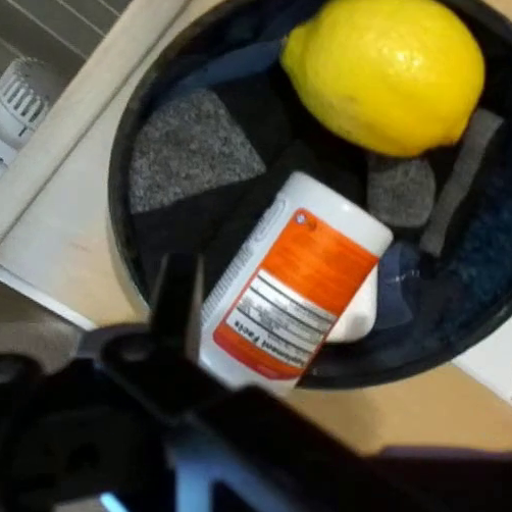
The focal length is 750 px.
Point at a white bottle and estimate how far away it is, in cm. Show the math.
Pixel: (311, 250)
Endpoints: (236, 256), (334, 323)
Size in the image = √((334 - 236)² + (323 - 256)²) = 119 px
Physical size ≈ 5.0 cm
Distance = focal length × physical size / size in the image = 750 × 5.0 / 119 = 31.5 cm
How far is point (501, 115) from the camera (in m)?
0.319
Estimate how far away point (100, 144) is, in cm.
37.1
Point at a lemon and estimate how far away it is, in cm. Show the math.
Pixel: (384, 54)
Endpoints: (300, 25), (472, 111)
Size in the image = √((472 - 300)² + (111 - 25)²) = 192 px
Physical size ≈ 7.2 cm
Distance = focal length × physical size / size in the image = 750 × 7.2 / 192 = 28.1 cm
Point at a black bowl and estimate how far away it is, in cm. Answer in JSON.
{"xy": [498, 255], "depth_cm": 33.9}
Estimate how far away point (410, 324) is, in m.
0.354
